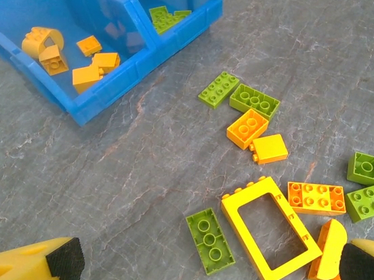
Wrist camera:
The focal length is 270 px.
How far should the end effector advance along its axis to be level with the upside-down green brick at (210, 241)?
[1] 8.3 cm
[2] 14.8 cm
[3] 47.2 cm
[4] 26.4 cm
2

